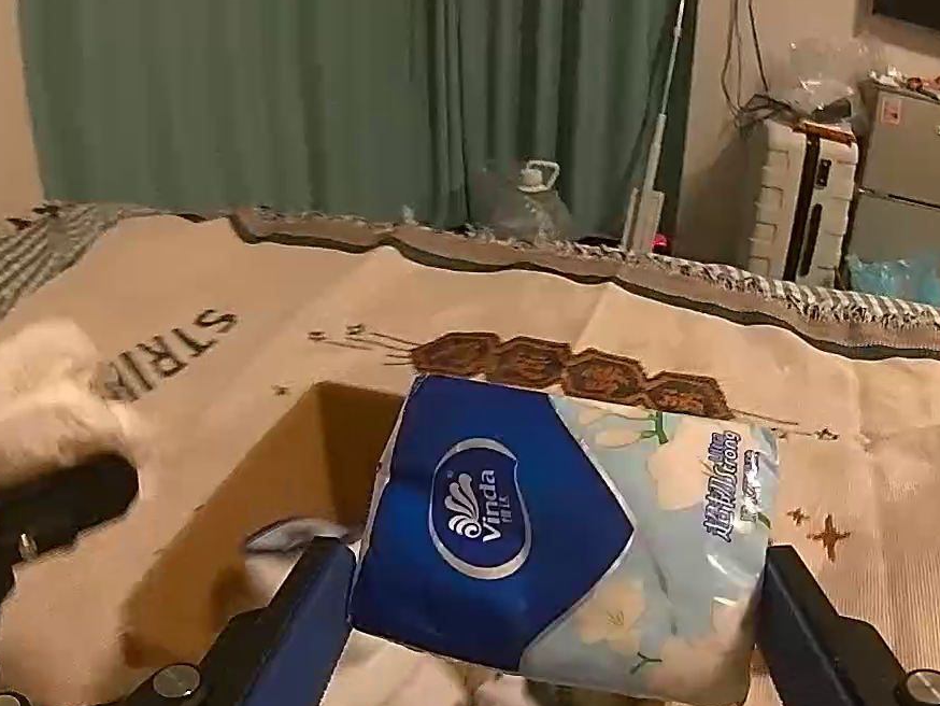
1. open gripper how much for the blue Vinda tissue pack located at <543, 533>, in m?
0.069m
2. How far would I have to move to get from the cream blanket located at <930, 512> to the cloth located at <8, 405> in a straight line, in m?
0.460m
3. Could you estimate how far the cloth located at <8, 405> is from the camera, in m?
0.127m
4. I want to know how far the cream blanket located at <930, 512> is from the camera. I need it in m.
0.369m
